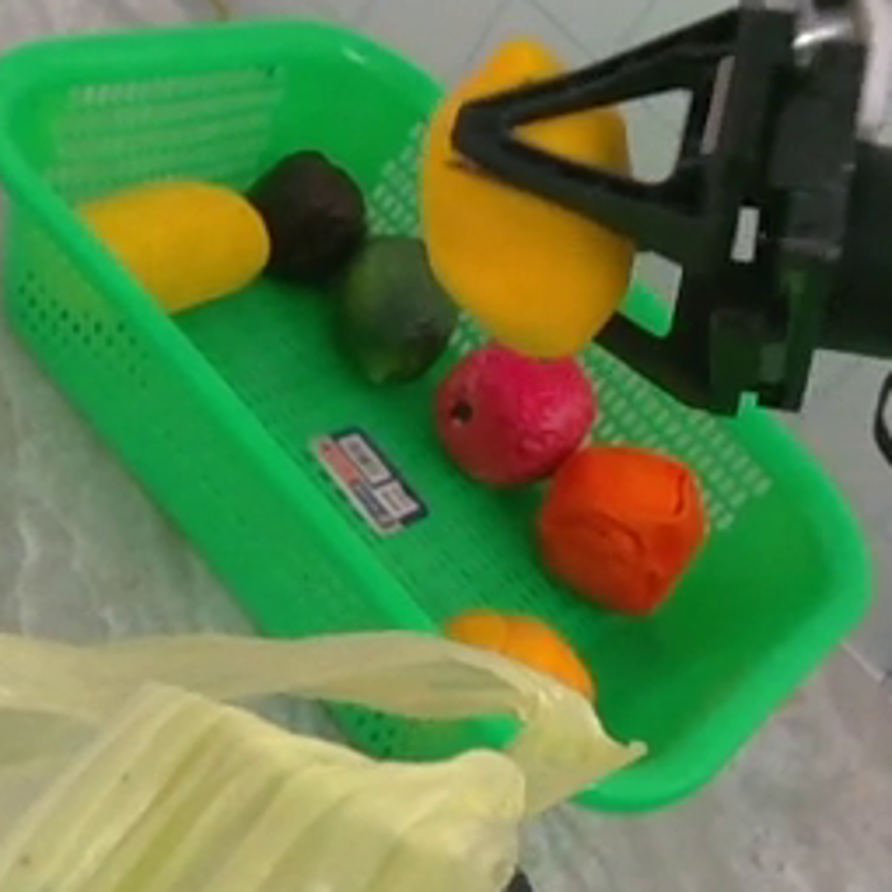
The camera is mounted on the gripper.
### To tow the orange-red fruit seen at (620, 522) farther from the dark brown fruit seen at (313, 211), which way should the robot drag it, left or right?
Right

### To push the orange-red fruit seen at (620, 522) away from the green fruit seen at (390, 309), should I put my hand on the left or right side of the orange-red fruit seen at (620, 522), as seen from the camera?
Left

